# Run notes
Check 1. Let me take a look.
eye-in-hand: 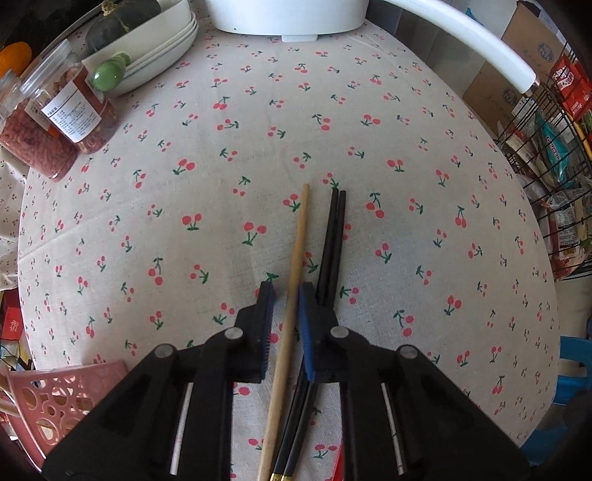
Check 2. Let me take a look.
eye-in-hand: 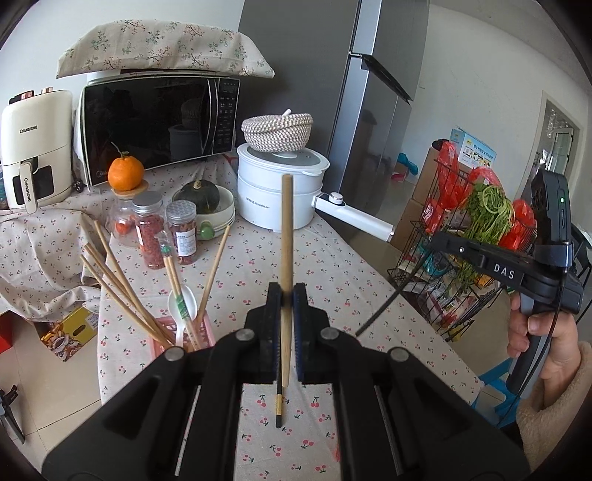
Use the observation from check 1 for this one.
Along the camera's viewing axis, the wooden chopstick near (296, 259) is 13.1 centimeters out.
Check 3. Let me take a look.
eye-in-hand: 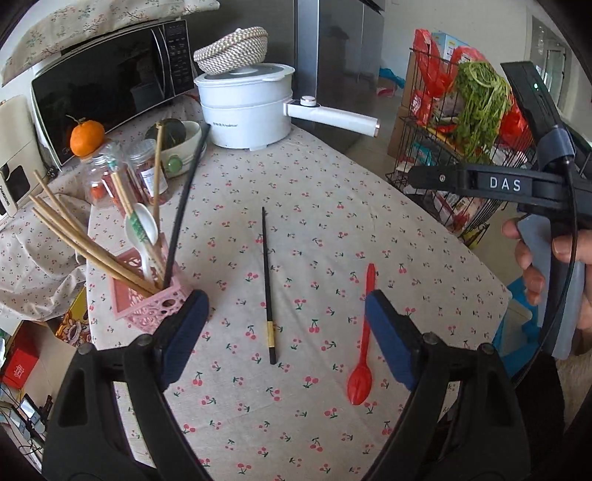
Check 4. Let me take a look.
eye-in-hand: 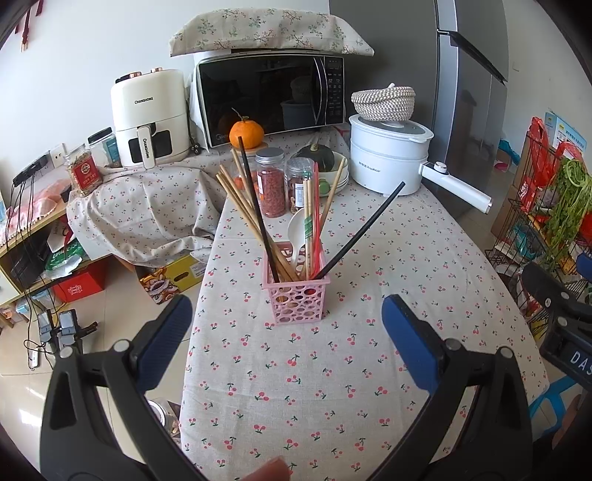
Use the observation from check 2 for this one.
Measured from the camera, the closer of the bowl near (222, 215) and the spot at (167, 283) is the spot at (167, 283).
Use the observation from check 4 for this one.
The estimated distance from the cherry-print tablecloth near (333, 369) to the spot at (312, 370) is 2.8 centimeters.
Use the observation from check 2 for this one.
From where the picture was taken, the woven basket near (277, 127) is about 46.7 centimeters away.
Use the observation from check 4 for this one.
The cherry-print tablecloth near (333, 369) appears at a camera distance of 25.5 centimeters.
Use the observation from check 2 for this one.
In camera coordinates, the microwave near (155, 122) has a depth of 44.8 centimeters.
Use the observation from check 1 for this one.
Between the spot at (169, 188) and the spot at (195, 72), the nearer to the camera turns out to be the spot at (169, 188).
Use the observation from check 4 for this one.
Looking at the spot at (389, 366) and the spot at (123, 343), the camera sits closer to the spot at (123, 343).
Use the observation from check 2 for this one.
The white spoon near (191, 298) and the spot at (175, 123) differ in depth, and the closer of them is the white spoon near (191, 298).
